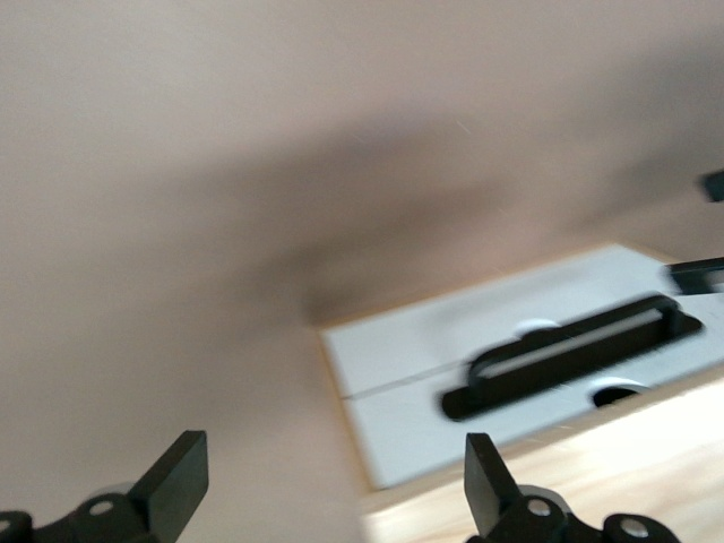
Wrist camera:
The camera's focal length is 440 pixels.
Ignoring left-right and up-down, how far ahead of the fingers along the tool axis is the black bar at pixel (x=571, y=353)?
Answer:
That'd be 13.5 centimeters.
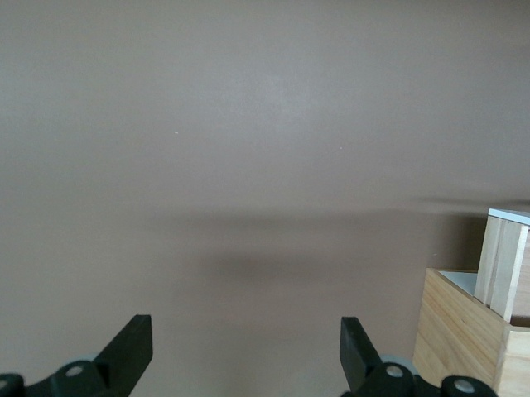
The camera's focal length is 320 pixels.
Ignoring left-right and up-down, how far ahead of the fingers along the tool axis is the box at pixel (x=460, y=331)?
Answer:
That'd be 29.0 centimeters.
